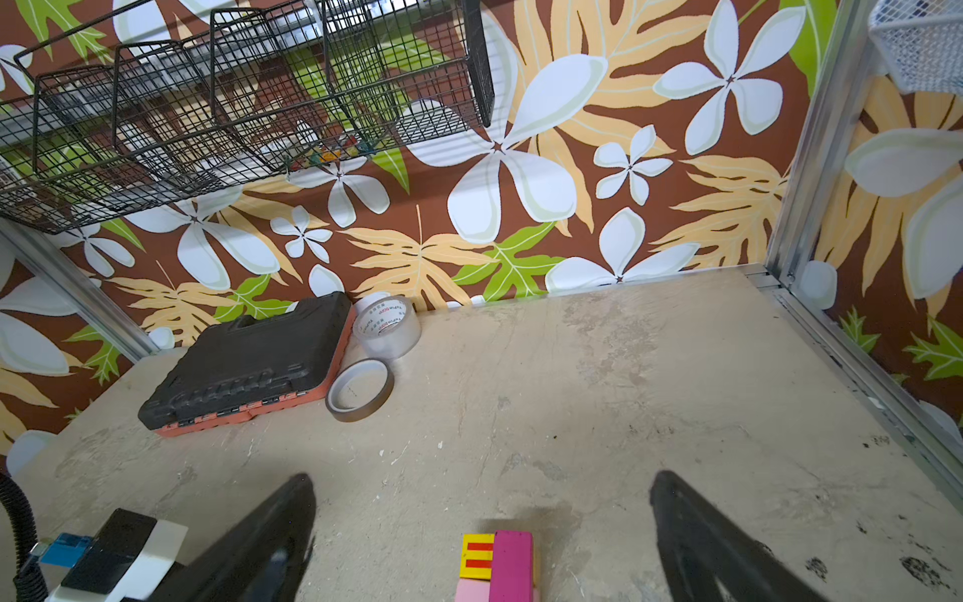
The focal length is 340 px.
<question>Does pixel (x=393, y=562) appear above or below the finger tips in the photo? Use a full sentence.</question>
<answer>Pixel (x=393, y=562) appears below the finger tips in the photo.</answer>
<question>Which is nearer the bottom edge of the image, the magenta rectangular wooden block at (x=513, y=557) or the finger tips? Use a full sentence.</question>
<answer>The magenta rectangular wooden block at (x=513, y=557) is closer to the bottom edge than the finger tips.</answer>
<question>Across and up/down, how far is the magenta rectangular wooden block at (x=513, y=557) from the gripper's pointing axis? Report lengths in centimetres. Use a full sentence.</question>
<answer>To center the magenta rectangular wooden block at (x=513, y=557) on the tool axis, the gripper moves 2.6 centimeters right and 18.3 centimeters down.</answer>
